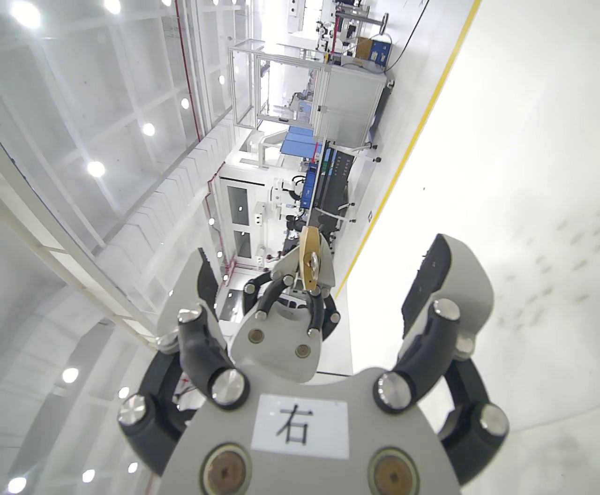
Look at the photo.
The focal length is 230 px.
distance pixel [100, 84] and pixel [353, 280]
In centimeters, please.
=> 414
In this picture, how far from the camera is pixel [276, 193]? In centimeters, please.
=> 468
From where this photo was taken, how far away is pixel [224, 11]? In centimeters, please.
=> 455
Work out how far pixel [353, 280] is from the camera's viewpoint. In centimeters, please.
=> 62
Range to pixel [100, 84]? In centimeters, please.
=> 277
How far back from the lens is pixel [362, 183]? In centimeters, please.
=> 330
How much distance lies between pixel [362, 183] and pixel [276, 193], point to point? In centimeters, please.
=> 197
